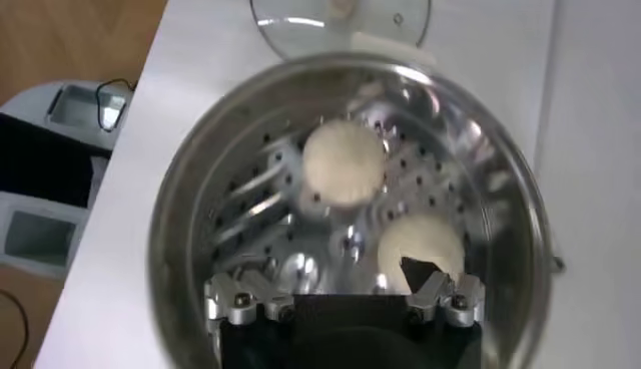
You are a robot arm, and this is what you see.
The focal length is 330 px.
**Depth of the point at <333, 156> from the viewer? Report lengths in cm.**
27.0 cm

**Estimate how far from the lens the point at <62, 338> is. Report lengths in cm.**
40.4 cm

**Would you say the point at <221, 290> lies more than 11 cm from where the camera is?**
Yes

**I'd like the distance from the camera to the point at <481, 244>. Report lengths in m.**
0.308 m

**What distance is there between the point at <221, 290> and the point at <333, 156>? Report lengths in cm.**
14.7 cm

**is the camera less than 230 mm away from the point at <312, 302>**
Yes

